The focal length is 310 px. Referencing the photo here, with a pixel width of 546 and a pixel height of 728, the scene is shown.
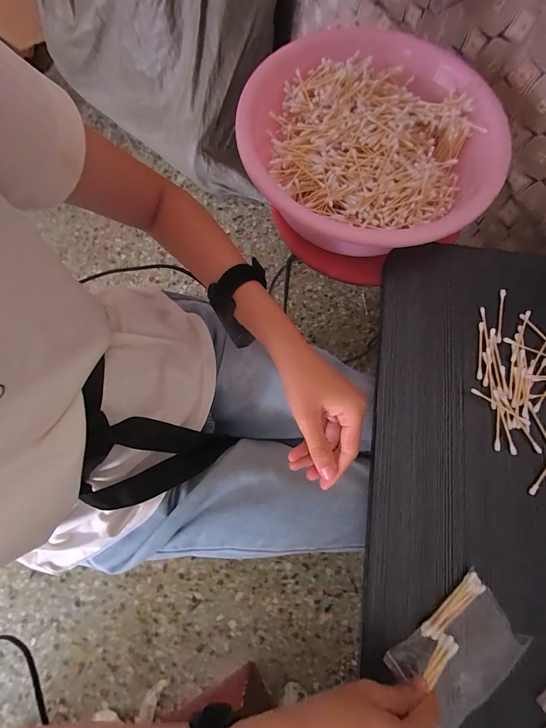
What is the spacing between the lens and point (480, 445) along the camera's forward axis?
13.04 inches

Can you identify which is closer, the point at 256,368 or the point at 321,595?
the point at 256,368

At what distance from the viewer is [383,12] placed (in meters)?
0.628

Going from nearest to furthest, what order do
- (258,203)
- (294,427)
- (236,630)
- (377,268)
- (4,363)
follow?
(4,363), (294,427), (377,268), (236,630), (258,203)

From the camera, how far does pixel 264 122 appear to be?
0.415 metres

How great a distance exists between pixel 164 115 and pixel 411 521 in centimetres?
105.8

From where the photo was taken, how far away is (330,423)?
29.4cm

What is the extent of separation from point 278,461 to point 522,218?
0.626 m

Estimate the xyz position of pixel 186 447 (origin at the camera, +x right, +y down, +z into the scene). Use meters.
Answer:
(-0.098, 0.095, 0.360)

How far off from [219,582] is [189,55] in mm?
1241

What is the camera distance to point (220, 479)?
0.370 m

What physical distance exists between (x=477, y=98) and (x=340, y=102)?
0.199 m

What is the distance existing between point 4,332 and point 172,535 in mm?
264

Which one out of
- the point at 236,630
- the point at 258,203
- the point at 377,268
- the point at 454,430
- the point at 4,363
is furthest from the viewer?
the point at 258,203

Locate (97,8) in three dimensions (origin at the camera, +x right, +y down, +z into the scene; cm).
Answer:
(-38.5, -78.5, 66.5)

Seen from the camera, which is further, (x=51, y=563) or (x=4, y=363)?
(x=51, y=563)

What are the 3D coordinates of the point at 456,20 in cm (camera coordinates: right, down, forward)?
(31.6, -59.1, 49.2)

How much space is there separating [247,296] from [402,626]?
347 millimetres

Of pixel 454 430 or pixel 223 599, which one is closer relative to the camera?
pixel 454 430

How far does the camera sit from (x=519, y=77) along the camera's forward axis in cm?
43.3

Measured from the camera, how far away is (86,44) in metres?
0.727

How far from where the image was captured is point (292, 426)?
0.404m

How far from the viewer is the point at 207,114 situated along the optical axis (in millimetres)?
767
